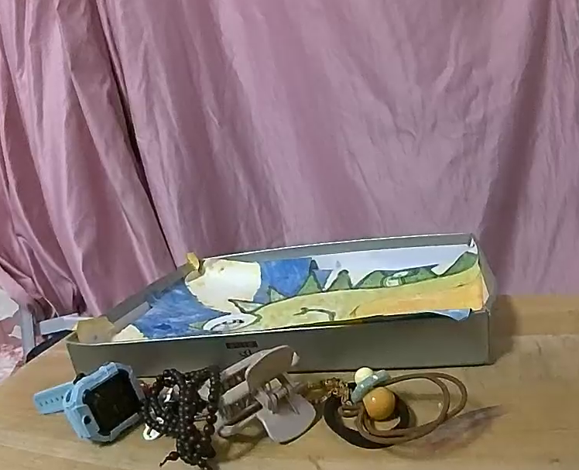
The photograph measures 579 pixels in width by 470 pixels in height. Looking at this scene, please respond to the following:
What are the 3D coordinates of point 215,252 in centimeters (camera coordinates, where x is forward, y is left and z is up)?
(102.8, 16.0, -3.4)

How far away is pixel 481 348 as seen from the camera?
10.65 inches

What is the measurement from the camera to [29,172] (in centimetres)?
120.0

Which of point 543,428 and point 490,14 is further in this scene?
point 490,14

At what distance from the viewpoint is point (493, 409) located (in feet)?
0.75

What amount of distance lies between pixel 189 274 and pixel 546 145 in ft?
2.18

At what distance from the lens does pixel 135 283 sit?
0.98m

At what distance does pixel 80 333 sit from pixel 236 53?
781mm

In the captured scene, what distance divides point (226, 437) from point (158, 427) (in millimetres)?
48

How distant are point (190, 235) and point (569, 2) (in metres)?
0.89

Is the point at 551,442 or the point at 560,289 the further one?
the point at 560,289

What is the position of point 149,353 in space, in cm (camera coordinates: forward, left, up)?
(34.6, 10.8, -8.6)

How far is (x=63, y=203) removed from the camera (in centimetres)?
94.9

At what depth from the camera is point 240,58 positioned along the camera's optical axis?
1000 mm

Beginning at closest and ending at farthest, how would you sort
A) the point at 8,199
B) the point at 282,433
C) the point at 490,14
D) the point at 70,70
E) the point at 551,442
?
the point at 551,442
the point at 282,433
the point at 490,14
the point at 70,70
the point at 8,199

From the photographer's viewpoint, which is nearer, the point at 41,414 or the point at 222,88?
the point at 41,414

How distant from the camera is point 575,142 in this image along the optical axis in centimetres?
75.6

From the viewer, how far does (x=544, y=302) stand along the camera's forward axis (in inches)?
14.07

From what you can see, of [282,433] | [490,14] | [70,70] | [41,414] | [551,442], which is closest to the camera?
[551,442]

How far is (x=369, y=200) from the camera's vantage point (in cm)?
95.1

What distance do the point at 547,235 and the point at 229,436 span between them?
78.2 centimetres

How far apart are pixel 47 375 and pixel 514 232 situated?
2.668ft

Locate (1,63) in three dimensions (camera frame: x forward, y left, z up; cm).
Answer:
(117.5, 85.0, 56.7)
